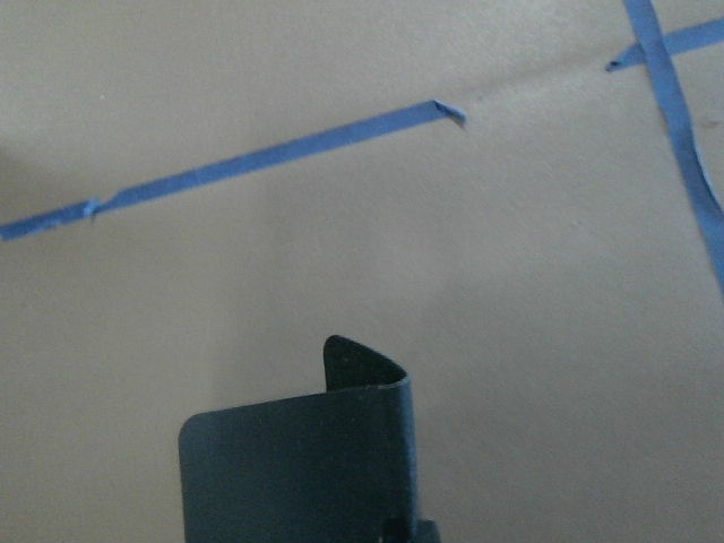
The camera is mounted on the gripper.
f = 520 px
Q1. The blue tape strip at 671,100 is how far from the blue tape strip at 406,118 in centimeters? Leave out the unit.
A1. 10.8

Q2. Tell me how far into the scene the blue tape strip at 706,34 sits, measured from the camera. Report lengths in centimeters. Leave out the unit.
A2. 21.4

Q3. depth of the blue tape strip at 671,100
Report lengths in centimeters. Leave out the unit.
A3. 21.3

